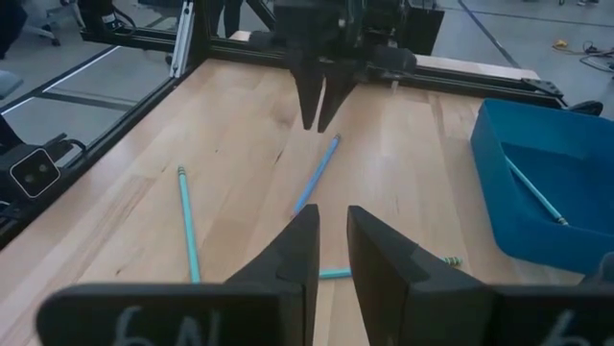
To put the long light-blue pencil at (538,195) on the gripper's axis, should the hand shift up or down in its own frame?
down

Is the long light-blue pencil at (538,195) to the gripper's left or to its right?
right

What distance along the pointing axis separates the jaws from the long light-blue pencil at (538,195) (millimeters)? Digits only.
270

